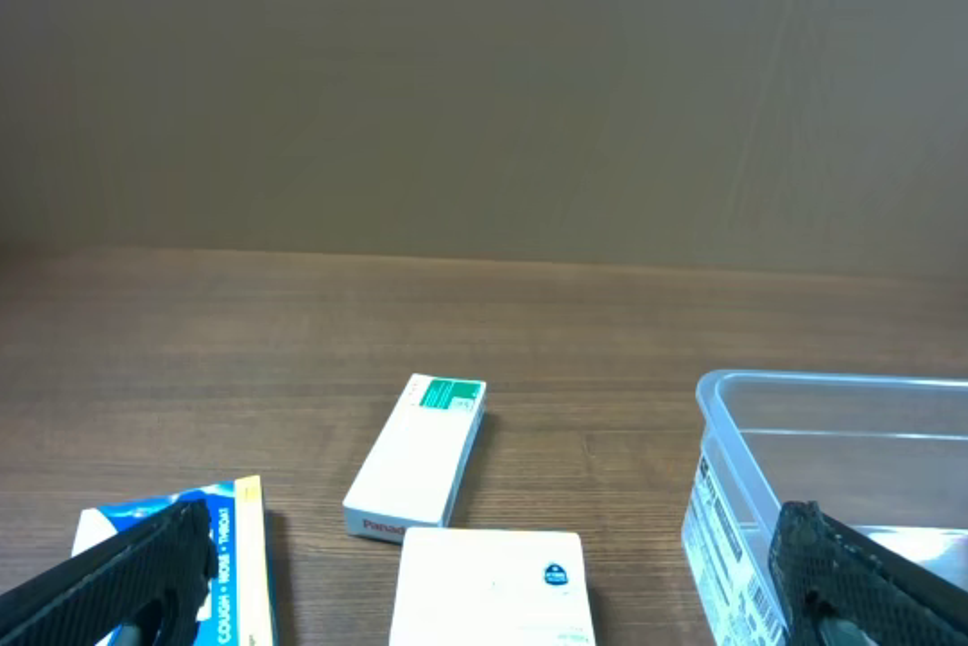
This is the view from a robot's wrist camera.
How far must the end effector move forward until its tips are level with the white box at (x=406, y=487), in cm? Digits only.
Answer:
16.2
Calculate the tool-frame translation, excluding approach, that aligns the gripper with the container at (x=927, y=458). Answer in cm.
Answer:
22.3 to the right / 12.0 down
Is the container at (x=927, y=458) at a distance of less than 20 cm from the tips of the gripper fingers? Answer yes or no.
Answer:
no
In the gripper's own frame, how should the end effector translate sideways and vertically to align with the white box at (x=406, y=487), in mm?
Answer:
46 to the left / 135 down
